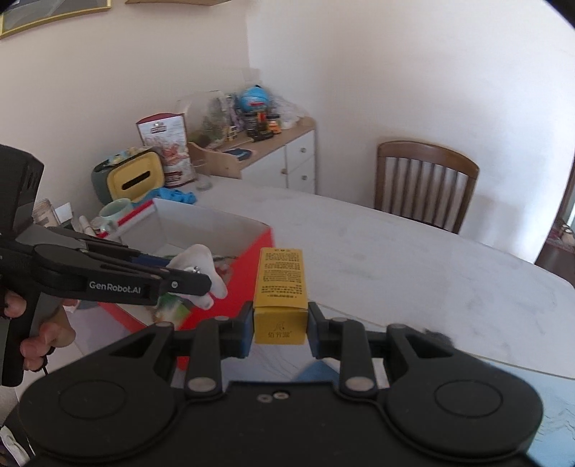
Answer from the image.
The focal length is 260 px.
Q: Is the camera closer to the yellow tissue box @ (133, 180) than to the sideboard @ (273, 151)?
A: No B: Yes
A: B
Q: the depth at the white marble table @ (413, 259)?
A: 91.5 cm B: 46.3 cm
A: B
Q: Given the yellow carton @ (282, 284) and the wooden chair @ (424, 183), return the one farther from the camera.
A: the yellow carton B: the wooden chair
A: B
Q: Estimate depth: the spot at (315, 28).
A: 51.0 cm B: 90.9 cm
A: B
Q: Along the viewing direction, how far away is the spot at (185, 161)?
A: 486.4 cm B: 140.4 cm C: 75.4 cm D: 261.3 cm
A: C
